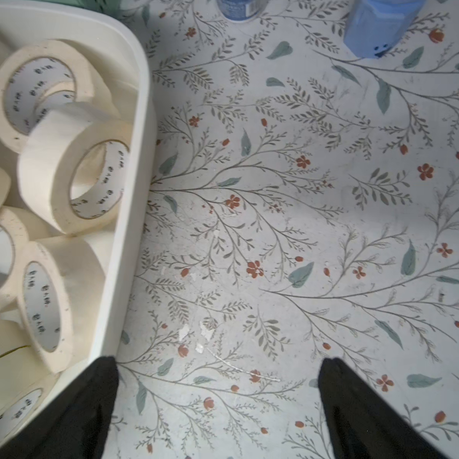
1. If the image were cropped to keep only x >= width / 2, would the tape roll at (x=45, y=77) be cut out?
yes
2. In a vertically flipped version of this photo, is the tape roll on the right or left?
left
